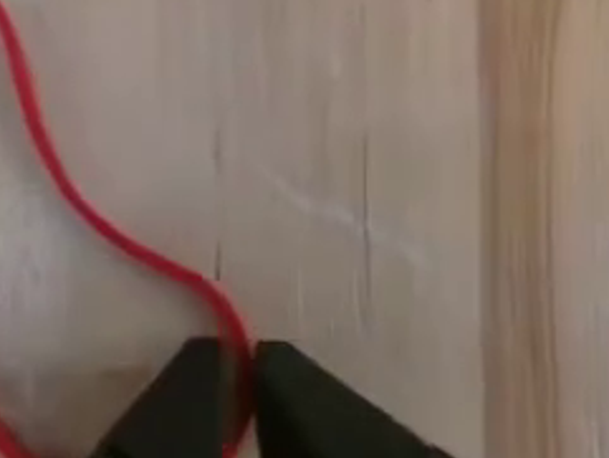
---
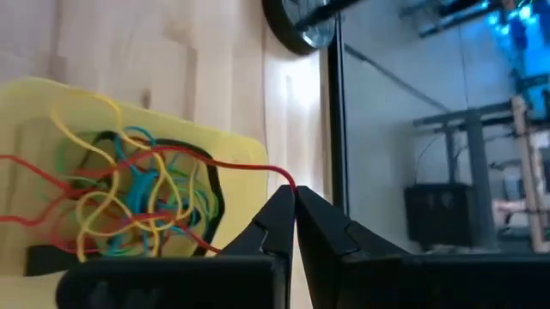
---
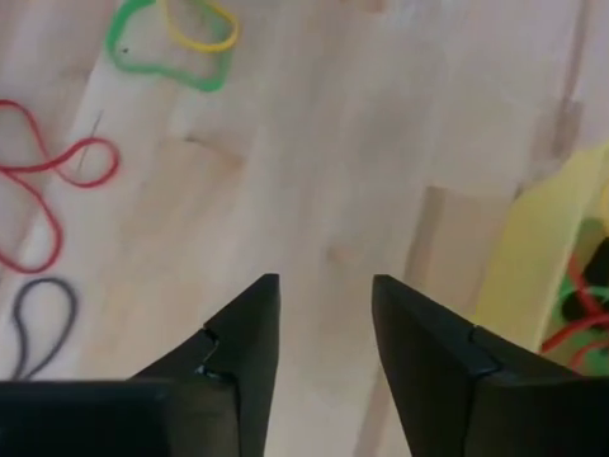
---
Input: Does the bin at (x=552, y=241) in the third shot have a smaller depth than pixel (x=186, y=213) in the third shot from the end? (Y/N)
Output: N
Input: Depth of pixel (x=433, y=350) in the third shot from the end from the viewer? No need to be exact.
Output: 107mm
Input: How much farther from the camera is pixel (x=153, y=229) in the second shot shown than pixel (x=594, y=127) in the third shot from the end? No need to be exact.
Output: 88mm
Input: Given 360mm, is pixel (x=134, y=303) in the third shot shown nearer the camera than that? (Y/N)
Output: Y
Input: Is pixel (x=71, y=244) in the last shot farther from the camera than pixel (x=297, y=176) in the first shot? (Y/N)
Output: Y
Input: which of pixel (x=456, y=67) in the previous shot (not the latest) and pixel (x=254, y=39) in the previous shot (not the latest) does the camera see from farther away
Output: pixel (x=456, y=67) in the previous shot (not the latest)
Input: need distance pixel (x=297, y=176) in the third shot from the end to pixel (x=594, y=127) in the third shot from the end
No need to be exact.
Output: 39mm
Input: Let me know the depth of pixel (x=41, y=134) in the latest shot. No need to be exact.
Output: 200mm
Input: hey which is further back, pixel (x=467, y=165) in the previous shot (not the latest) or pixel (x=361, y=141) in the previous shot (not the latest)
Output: pixel (x=467, y=165) in the previous shot (not the latest)
